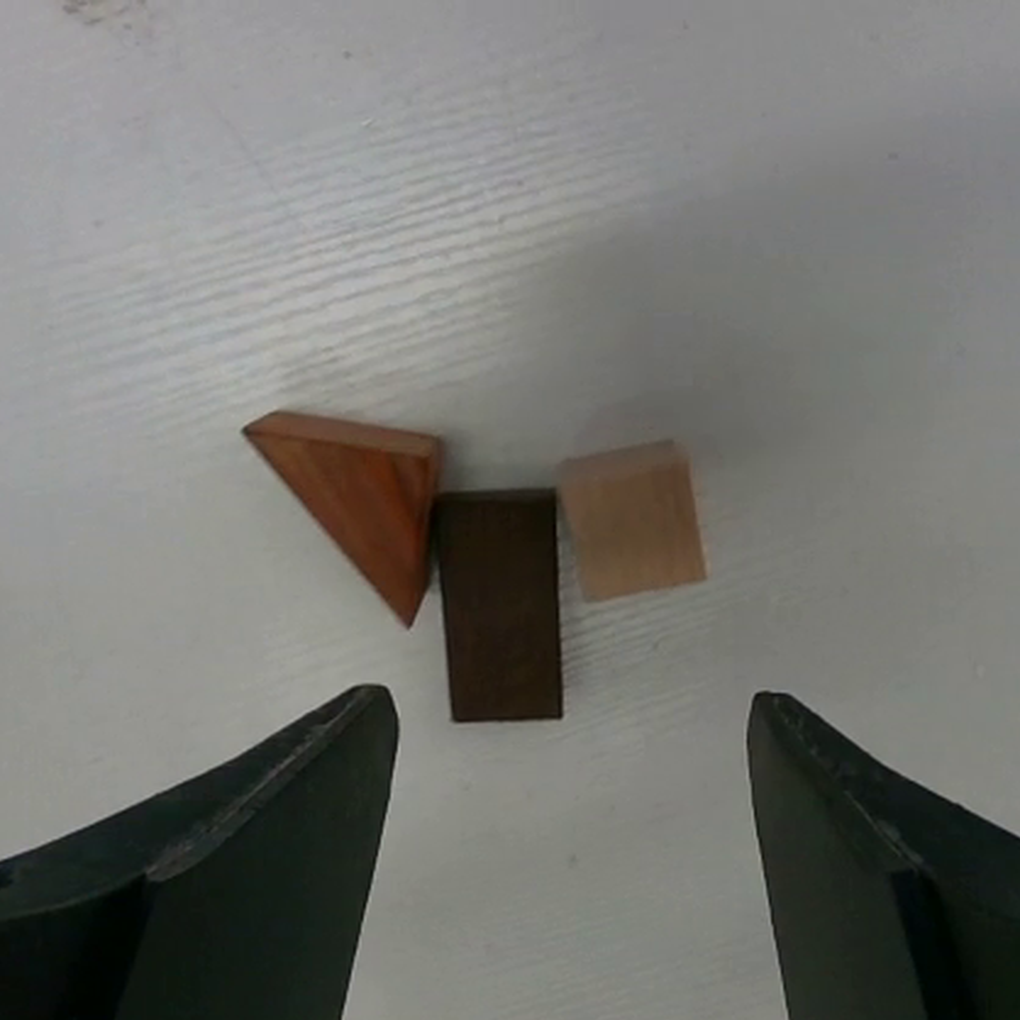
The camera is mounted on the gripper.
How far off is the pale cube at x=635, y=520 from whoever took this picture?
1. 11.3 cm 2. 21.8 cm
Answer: 2
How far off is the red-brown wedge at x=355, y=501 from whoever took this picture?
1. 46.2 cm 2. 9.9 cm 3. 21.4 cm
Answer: 3
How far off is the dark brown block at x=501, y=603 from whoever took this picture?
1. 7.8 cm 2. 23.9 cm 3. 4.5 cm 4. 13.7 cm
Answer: 2
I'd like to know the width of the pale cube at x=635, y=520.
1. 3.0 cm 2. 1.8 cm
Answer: 1
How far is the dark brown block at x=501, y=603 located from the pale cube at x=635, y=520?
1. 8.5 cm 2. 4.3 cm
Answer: 2
